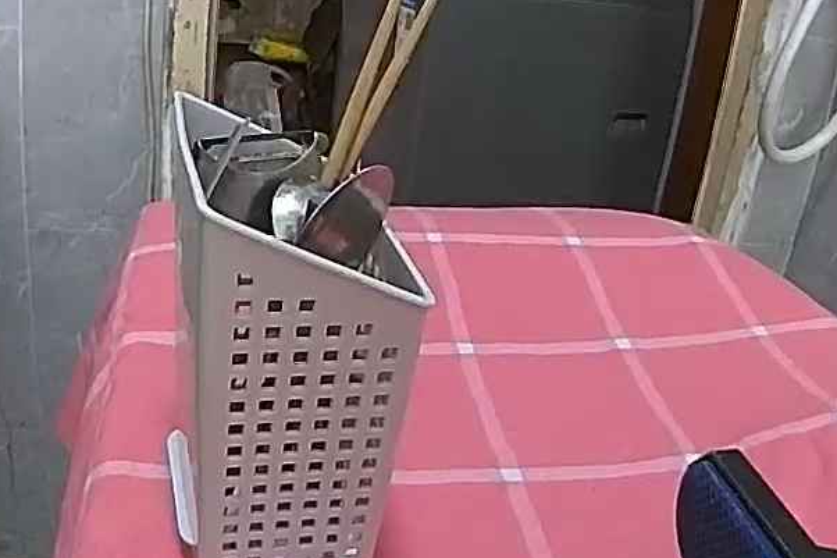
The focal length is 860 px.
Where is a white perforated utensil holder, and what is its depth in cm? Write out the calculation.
Pixel: (305, 348)
Edges: (187, 346), (422, 331)
Size in pixels = √((422 - 187)² + (346 - 331)²) = 235 px
Actual size ≈ 7.4 cm
Distance from the camera = focal length · actual size / size in pixels = 860 · 7.4 / 235 = 27.1 cm
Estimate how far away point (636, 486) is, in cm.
38.3
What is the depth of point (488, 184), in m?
1.41
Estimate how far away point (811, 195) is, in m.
1.03
